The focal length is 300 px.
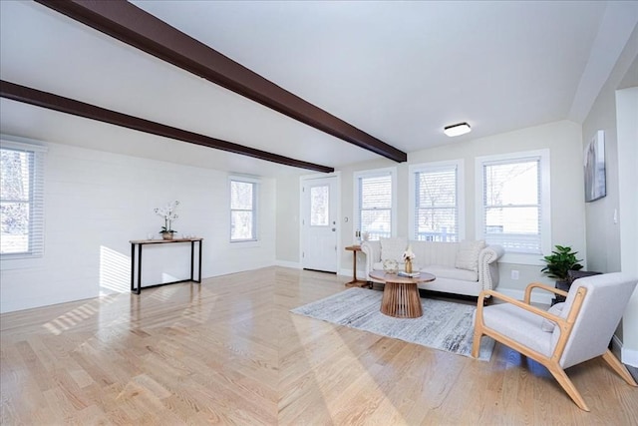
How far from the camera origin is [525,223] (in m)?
4.25

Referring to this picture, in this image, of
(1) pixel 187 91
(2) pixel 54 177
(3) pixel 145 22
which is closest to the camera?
(3) pixel 145 22

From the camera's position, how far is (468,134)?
4.36 m

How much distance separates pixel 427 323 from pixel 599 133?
8.20ft

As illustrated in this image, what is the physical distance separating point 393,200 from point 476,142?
1.62 m

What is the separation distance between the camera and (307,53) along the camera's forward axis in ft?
7.32

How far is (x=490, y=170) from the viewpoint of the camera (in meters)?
4.55

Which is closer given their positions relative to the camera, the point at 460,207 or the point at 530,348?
the point at 530,348

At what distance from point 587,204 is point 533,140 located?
1.09 m

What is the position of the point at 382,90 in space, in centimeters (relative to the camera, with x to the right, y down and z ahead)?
(62, -120, 288)

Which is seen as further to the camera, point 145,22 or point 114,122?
point 114,122

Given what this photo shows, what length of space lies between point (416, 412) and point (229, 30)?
8.76 ft

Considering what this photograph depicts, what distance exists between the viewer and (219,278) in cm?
583

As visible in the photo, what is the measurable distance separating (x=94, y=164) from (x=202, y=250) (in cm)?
232

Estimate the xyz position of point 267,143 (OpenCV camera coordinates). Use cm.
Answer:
(-78, -106, 447)

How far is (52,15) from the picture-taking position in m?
1.76

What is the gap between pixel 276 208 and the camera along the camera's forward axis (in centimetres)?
752

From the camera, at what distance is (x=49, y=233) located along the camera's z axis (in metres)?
4.05

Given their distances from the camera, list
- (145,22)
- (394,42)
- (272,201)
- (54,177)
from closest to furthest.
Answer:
(145,22)
(394,42)
(54,177)
(272,201)

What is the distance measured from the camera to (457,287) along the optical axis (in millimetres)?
4098

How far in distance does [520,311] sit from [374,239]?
3.33m

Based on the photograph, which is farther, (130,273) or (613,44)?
(130,273)

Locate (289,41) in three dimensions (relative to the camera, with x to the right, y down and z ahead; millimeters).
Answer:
(-207, -1208, 2082)
